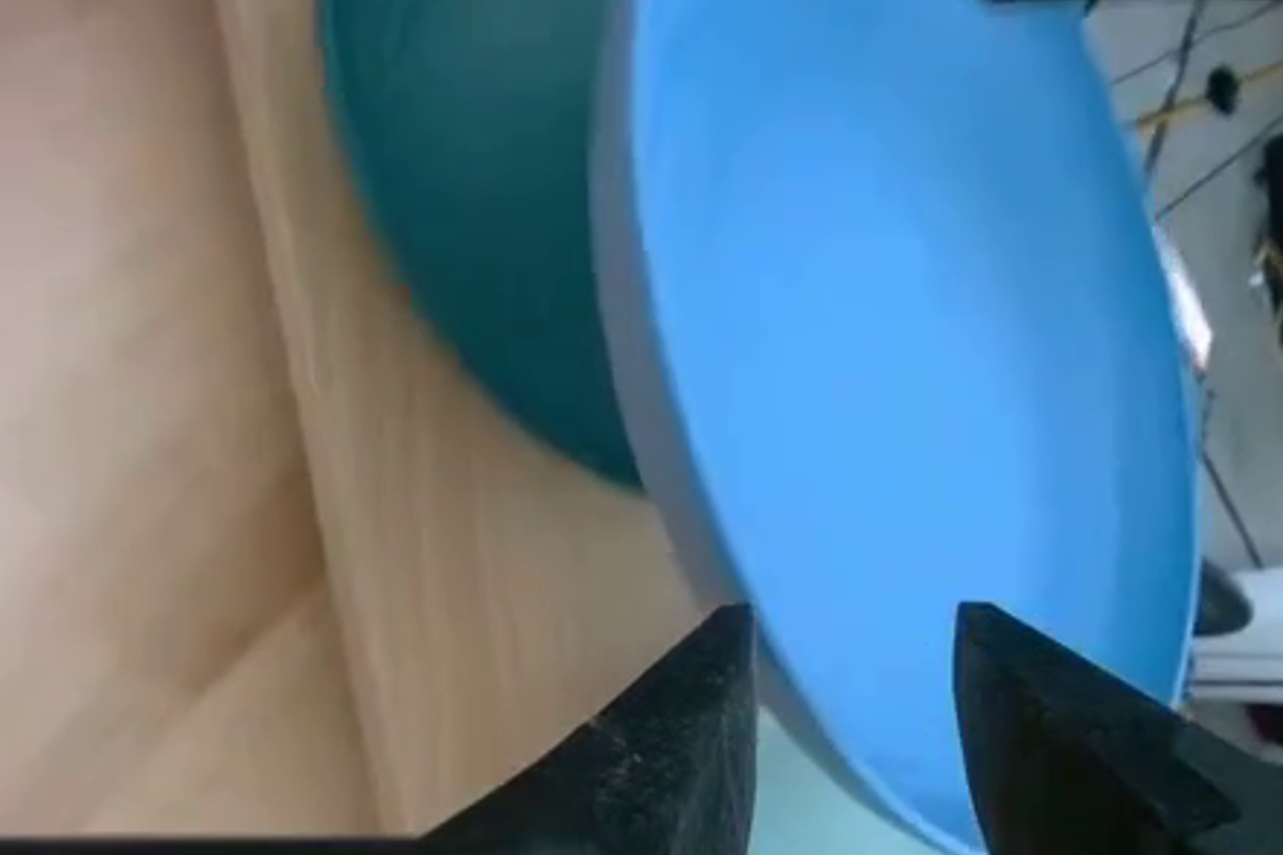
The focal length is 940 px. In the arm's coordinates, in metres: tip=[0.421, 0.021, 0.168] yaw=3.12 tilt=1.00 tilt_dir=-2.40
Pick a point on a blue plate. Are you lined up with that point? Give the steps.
Blue plate: at (894, 353)
Where the gripper would land if lowered straight down: (337, 675)
Offset right in the picture ≈ 0.080 m
Offset up in the picture ≈ 0.074 m
Picture right, in the arm's axes = (cos(yaw), sin(yaw)) = (cos(3.12), sin(3.12)) = (-1.000, 0.022)
Picture up, in the arm's axes = (-sin(yaw), cos(yaw)) = (-0.022, -1.000)
Move = offset right * picture right + offset up * picture up = 0.080 * (-1.000, 0.022) + 0.074 * (-0.022, -1.000) = (-0.082, -0.072) m
New position = tip + move = (0.421, 0.021) + (-0.082, -0.072) = (0.339, -0.051) m
Distance to move = sqrt((-0.082)^2 + (-0.072)^2) = 0.109 m
Lined up (within 0.02 m)? 0.109 >= 0.02, so no
